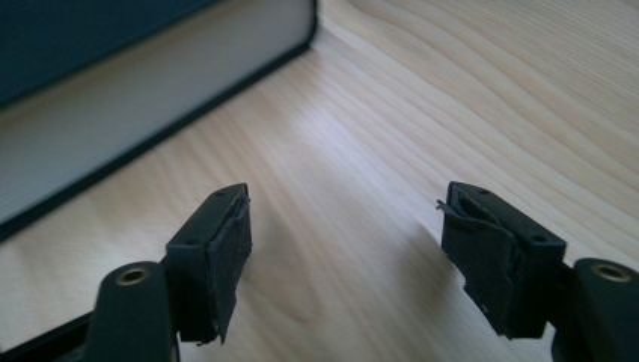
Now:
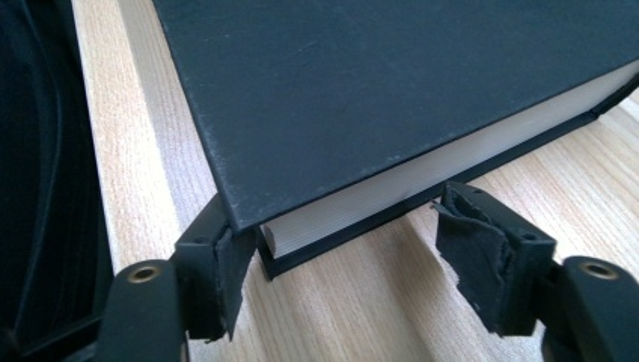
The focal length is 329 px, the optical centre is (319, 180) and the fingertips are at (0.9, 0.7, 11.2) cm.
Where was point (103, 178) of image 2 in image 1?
out of view
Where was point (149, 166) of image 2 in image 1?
out of view
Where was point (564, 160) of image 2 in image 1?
[294, 99]
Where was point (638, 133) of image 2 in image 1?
[349, 56]
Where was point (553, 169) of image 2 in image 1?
[285, 111]
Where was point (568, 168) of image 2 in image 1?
[300, 107]
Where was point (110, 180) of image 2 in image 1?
out of view
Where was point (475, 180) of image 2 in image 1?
[204, 124]
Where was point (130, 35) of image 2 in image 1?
out of view
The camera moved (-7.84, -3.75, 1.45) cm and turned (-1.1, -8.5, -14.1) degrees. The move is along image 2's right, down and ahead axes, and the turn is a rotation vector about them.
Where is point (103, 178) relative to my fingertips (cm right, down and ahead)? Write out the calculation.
In image 1: out of view, so can't triangulate
Depth ≈ 12.6 cm
Right of the camera = (x - centre x) * depth / focal length = (103 - 319) * 12.6 / 329 = -8.3 cm
Down from the camera = (y - centre y) * depth / focal length = (178 - 180) * 12.6 / 329 = -0.1 cm
From the fingertips = (right, down, depth) - fingertips = (-8.3, -0.1, 12.6) - (0.9, 0.7, 11.2) = (-9.2, -0.8, 1.4) cm
Would closing now pinch that exact spot? no
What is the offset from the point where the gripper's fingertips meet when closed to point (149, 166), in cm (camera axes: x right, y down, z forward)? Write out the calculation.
In image 1: out of view, so can't triangulate
Depth ≈ 12.8 cm
Right of the camera = (x - centre x) * depth / focal length = (149 - 319) * 12.8 / 329 = -6.6 cm
Down from the camera = (y - centre y) * depth / focal length = (166 - 180) * 12.8 / 329 = -0.5 cm
From the fingertips = (right, down, depth) - fingertips = (-6.6, -0.5, 12.8) - (0.9, 0.7, 11.2) = (-7.5, -1.2, 1.6) cm
Would closing now pinch that exact spot? no
